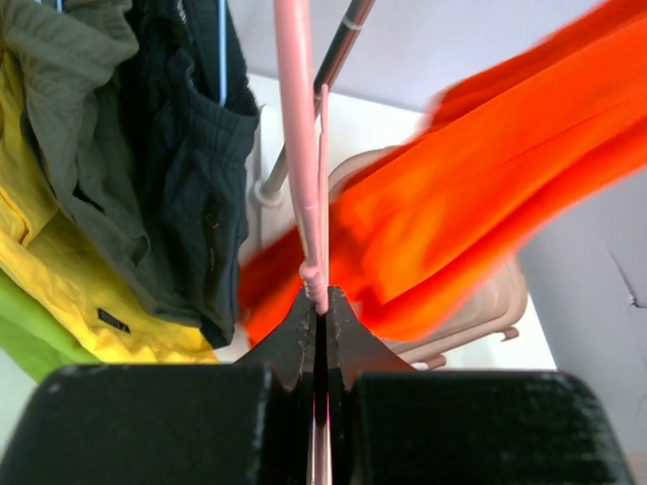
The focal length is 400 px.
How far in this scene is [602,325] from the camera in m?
0.843

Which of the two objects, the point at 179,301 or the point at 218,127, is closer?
the point at 218,127

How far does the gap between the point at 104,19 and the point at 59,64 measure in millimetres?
118

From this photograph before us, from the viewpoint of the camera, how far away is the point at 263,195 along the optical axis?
65.8 cm

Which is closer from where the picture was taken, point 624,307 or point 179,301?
point 179,301

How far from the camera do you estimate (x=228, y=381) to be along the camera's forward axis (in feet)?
0.113

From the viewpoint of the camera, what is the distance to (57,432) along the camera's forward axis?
0.104 feet

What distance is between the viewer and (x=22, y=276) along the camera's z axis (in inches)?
9.87

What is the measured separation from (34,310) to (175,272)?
0.558 ft

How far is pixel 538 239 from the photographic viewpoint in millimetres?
971

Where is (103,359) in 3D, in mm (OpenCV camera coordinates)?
(-190, 98, 340)

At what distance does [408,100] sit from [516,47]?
0.250 m

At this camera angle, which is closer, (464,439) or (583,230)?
(464,439)

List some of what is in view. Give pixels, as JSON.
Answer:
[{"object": "thin pink wire", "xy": [298, 152]}]

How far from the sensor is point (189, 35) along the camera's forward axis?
0.342m

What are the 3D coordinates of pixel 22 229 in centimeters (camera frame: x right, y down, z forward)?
(-21.1, -1.1, 27.5)

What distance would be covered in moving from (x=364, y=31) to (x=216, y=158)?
0.595 metres

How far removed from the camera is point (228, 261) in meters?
0.340
